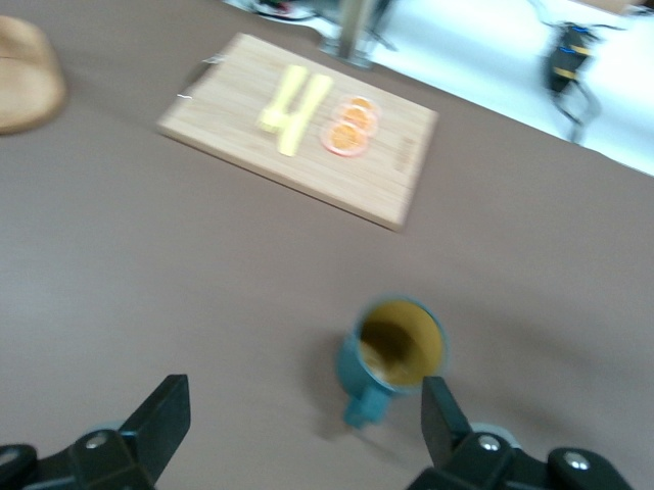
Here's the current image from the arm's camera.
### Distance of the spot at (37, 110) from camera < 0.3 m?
No

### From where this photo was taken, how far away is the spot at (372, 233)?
0.499 m

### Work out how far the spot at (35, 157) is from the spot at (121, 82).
0.160 m

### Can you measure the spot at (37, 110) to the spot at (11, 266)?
0.210 m

